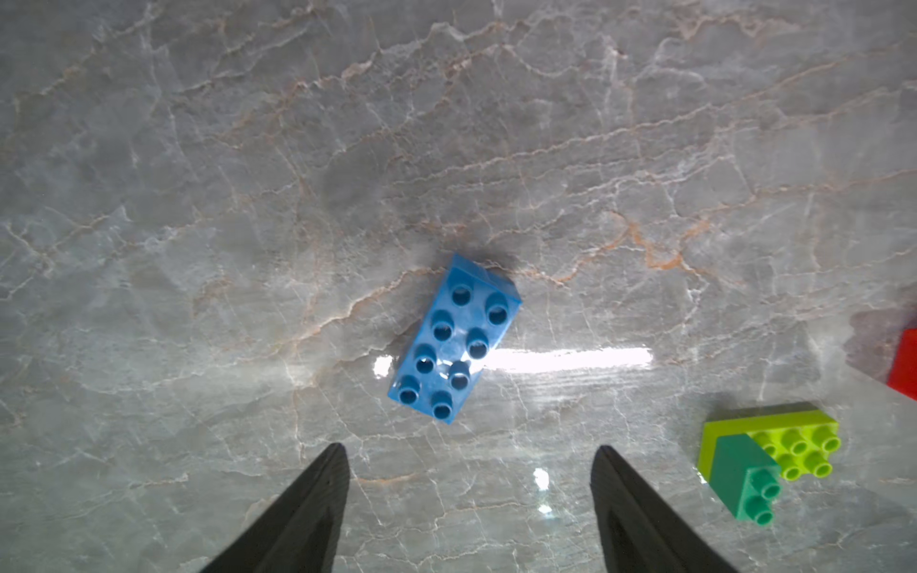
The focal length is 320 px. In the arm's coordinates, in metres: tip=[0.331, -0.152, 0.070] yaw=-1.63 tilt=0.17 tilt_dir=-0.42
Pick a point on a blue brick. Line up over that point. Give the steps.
Blue brick: at (454, 339)
Going straight down, the gripper lands at: (460, 384)
Gap right in the picture ≈ -0.002 m
Gap up in the picture ≈ 0.018 m
Picture right, in the arm's axes = (cos(yaw), sin(yaw)) = (cos(-1.63), sin(-1.63)) = (-0.059, -0.998)
Picture up, in the arm's axes = (-sin(yaw), cos(yaw)) = (0.998, -0.059)
Move = gap right · picture right + gap up · picture up = -0.002 · (-0.059, -0.998) + 0.018 · (0.998, -0.059) = (0.018, 0.001) m
Target = tip + move = (0.331, -0.152) + (0.018, 0.001) = (0.349, -0.151) m
Length of the move = √(0.018² + 0.001²) = 0.018 m
Already lined up (within 0.02 m)? 0.018 < 0.02, so yes
